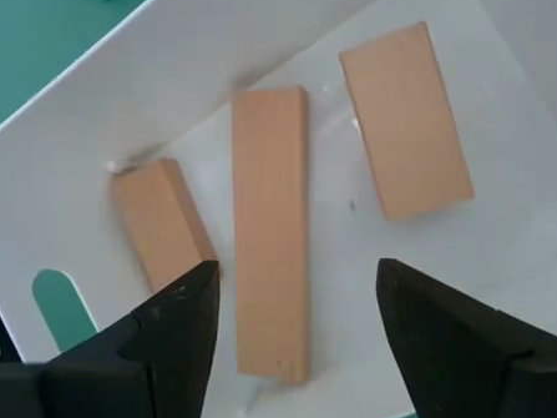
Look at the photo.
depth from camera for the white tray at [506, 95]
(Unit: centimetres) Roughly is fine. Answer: Roughly 16 centimeters.
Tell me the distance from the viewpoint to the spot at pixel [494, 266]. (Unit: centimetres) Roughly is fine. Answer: Roughly 17 centimeters.
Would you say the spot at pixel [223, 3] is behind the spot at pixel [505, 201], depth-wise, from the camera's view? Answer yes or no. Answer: No.
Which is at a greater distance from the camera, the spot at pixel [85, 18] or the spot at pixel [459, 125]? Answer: The spot at pixel [85, 18].
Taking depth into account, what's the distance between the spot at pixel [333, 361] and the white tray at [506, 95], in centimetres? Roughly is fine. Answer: Roughly 13 centimeters.
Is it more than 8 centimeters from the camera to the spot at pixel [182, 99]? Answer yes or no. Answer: Yes.
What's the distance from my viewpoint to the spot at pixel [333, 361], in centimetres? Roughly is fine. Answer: Roughly 18 centimeters.
